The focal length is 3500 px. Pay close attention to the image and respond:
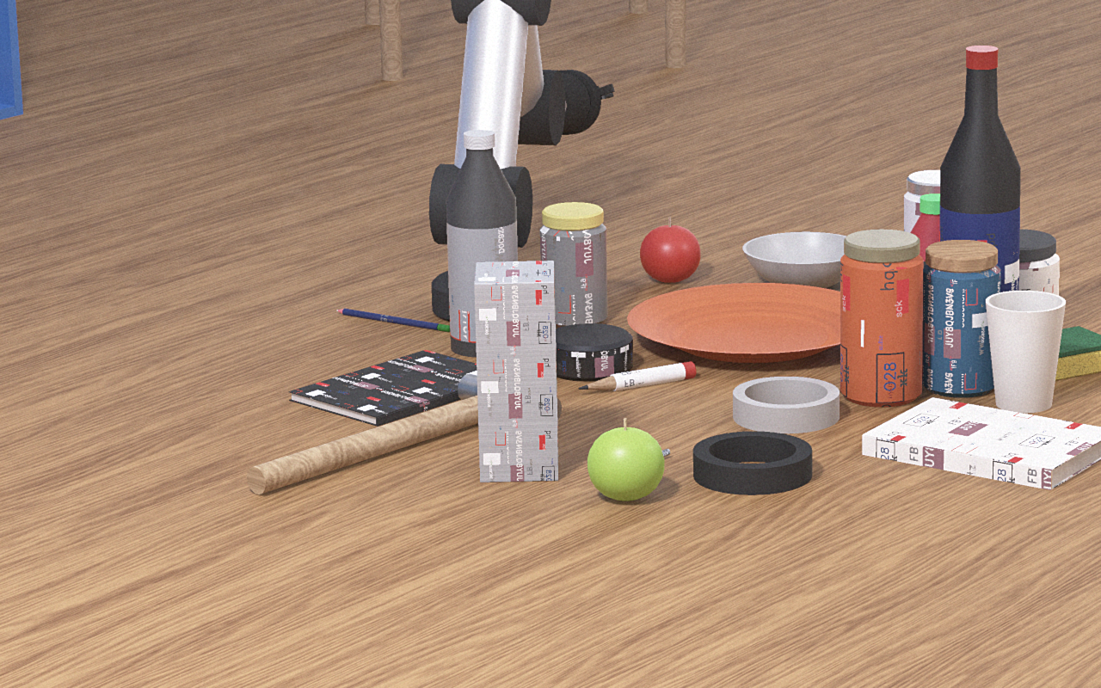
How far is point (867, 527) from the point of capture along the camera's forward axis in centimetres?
291.4

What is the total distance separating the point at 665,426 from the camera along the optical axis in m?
3.189

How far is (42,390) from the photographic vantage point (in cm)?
333.9

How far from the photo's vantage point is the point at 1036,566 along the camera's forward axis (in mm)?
2817

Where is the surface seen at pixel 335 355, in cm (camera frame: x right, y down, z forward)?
(-21.1, 1.1, 342.6)

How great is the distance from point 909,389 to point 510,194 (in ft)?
1.455

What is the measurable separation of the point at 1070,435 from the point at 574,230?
2.007 feet

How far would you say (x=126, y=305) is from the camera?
11.861ft

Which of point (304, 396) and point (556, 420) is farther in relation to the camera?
point (304, 396)

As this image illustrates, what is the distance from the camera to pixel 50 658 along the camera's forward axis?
2672mm

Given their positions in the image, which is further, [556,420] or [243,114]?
[243,114]

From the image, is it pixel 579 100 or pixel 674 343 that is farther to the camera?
pixel 579 100

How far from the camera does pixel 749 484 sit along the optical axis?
299.7 cm

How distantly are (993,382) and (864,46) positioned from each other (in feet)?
5.322

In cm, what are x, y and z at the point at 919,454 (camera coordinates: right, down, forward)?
(32.3, 9.7, 306.2)

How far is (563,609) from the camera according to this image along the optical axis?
2748mm

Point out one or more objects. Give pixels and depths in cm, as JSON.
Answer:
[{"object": "book", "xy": [987, 443], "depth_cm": 306.1}]

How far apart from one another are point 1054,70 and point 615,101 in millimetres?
594
